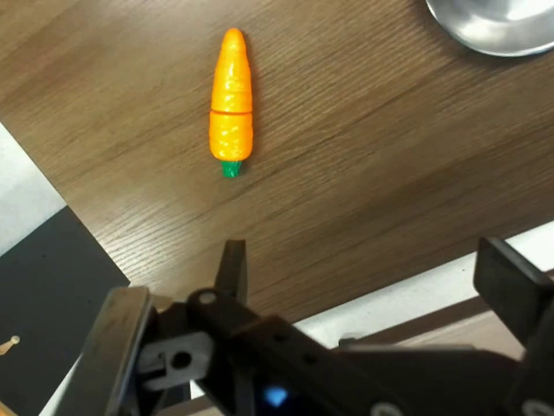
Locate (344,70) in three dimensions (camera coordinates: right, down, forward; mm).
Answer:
(53, -107, 326)

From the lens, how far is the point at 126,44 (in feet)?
1.121

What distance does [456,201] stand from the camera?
35.2 cm

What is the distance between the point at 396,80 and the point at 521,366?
0.919 feet

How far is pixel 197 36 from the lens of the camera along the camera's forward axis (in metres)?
0.332

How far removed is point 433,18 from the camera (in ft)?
0.995

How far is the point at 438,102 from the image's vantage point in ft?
1.066

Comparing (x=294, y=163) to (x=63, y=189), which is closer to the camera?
(x=294, y=163)

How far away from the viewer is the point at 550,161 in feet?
1.079

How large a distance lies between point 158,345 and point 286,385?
0.139ft

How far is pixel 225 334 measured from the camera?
0.099m

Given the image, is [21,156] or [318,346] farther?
[21,156]

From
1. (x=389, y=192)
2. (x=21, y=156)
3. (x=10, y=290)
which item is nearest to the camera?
(x=389, y=192)

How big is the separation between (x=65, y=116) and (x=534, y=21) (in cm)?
37.5

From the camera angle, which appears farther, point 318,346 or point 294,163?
point 294,163

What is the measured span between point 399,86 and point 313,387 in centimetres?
29.3

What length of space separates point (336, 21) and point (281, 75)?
5.7 centimetres

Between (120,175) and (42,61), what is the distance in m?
0.111

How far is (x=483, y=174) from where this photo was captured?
340mm

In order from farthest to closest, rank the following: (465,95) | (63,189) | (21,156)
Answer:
1. (21,156)
2. (63,189)
3. (465,95)

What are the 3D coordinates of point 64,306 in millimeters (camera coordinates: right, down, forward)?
(-516, 240, 1042)

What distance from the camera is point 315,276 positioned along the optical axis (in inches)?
15.80

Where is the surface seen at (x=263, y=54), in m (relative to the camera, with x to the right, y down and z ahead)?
(-0.010, -0.120, 0.331)
